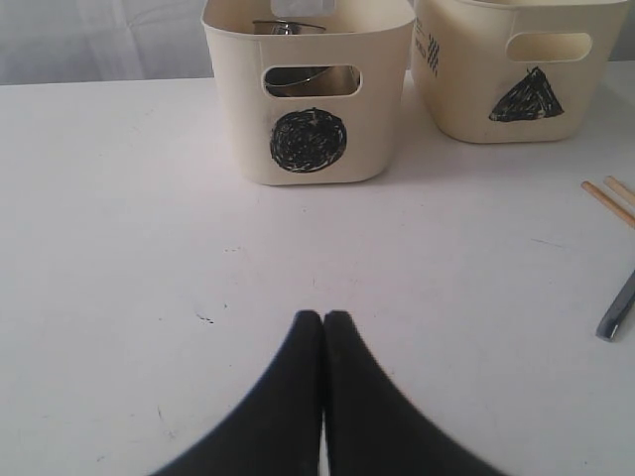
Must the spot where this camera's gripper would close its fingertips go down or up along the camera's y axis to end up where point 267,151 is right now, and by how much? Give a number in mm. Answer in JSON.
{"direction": "up", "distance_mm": 88}

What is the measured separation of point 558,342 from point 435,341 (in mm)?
78

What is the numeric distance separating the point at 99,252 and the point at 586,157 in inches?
18.52

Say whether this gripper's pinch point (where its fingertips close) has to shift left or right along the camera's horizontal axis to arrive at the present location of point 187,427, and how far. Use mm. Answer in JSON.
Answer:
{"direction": "left", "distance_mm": 71}

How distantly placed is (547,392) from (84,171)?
440 millimetres

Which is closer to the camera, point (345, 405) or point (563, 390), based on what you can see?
point (345, 405)

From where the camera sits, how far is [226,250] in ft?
1.268

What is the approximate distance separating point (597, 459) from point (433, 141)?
1.146 feet

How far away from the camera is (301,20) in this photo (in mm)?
585

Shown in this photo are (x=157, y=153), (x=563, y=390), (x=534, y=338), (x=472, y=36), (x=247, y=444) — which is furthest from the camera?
(x=157, y=153)

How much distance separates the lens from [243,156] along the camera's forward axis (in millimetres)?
441

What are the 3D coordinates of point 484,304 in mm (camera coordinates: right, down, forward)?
(116, 61, 339)

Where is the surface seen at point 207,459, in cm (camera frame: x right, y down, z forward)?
(-1.4, 3.0, 6.2)

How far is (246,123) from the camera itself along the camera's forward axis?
41.1 cm

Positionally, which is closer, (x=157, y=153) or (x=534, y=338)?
(x=534, y=338)

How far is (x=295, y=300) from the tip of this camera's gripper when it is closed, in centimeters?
22.4

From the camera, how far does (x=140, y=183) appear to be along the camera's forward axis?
18.44 inches

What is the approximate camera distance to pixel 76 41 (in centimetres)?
71.1

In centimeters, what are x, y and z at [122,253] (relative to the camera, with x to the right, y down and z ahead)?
(-15.1, 2.9, 38.4)

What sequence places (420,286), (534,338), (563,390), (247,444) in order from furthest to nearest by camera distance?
(420,286) > (534,338) > (563,390) > (247,444)

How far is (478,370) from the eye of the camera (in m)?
0.295

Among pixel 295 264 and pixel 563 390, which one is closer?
pixel 563 390

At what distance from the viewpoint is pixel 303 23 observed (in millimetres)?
585

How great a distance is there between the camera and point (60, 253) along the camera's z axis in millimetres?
385

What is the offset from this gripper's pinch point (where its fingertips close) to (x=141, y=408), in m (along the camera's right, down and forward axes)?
(-0.099, 0.075, 0.155)

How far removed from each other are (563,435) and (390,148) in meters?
0.274

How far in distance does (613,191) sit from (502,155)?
105 millimetres
